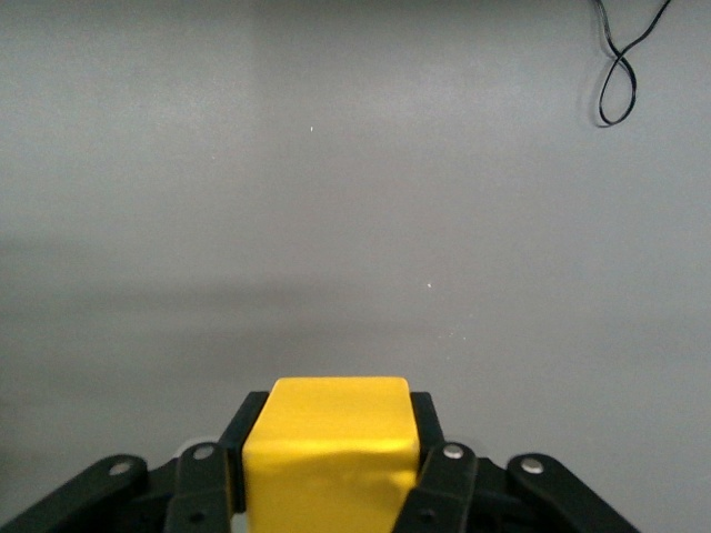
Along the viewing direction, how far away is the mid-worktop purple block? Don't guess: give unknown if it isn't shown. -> unknown
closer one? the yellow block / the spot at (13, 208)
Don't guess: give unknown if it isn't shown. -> the yellow block
